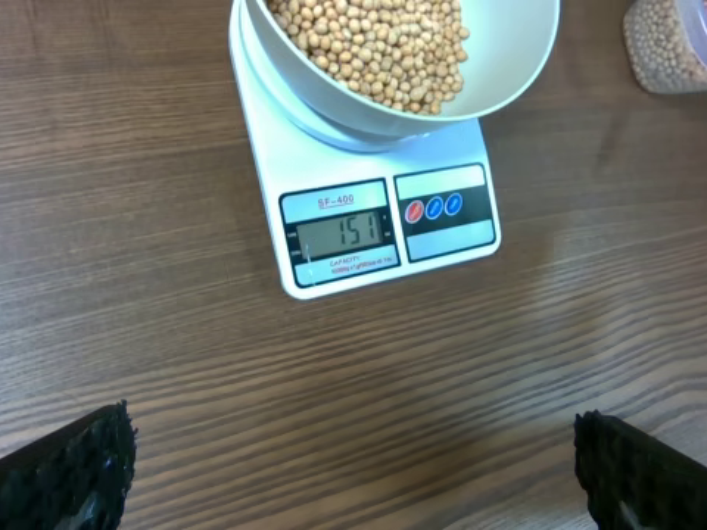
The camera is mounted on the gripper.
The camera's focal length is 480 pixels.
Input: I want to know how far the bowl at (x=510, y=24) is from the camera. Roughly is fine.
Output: approx. 27 cm
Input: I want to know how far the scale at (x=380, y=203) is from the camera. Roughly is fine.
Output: approx. 29 cm
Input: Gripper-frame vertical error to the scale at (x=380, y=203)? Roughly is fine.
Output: 2 cm down
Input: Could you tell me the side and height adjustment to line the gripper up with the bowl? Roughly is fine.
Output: 8 cm to the right, 8 cm up
